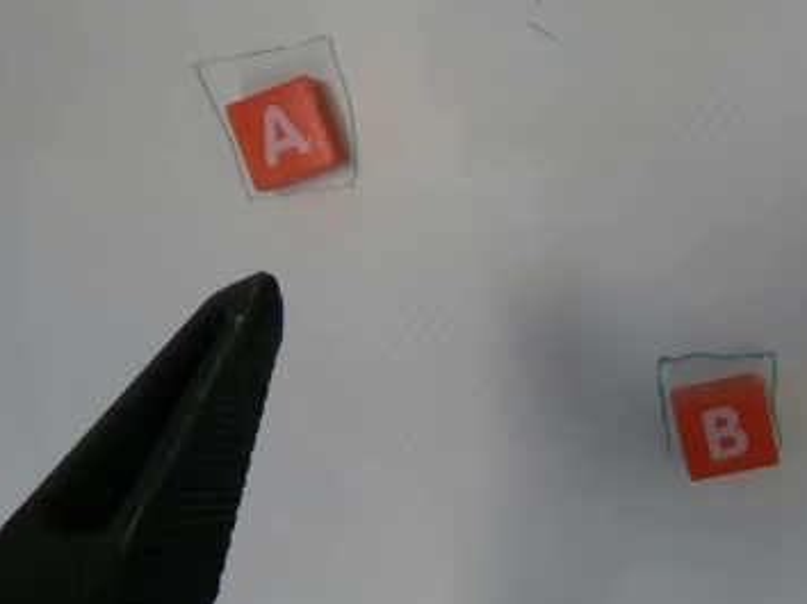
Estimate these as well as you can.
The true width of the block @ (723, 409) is 3 centimeters.
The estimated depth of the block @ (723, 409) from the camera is 24 centimeters.
